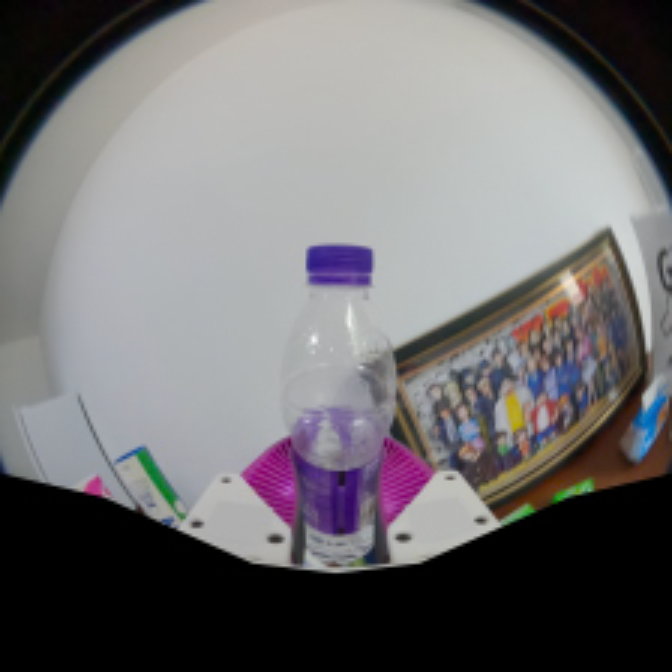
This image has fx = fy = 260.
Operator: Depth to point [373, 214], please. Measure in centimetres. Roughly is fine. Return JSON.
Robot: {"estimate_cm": 41}
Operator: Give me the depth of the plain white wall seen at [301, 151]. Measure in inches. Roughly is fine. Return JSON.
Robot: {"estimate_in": 16}
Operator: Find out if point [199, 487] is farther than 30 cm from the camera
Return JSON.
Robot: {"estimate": true}
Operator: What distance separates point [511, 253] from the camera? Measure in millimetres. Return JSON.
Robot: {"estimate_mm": 369}
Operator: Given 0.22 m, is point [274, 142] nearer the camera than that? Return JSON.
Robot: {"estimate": false}
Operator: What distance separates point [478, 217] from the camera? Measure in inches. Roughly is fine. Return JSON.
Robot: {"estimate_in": 15}
